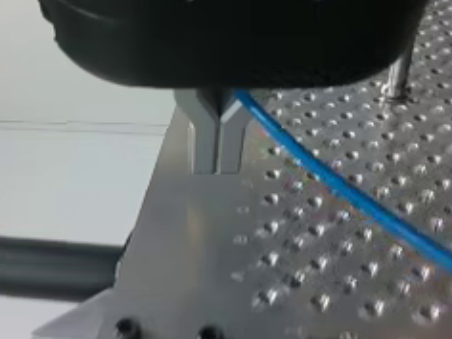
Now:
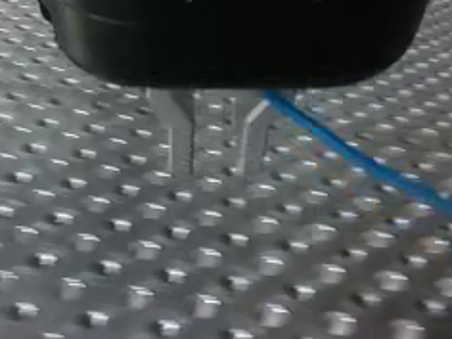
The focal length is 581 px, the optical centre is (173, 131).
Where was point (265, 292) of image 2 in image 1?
out of view
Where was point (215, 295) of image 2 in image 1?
out of view
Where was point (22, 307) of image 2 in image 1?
out of view
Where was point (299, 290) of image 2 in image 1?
out of view
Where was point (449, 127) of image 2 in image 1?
out of view
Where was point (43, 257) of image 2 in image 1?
out of view
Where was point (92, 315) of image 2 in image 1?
out of view
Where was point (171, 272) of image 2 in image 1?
out of view
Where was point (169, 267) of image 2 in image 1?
out of view
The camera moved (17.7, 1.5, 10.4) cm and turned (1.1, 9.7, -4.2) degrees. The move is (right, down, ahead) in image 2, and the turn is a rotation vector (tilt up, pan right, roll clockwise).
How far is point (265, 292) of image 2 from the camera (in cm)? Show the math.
Same point in image 1: out of view, so can't triangulate
Estimated depth ~ 17.8 cm
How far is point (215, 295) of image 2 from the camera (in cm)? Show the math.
Same point in image 1: out of view, so can't triangulate
Estimated depth ~ 17.5 cm
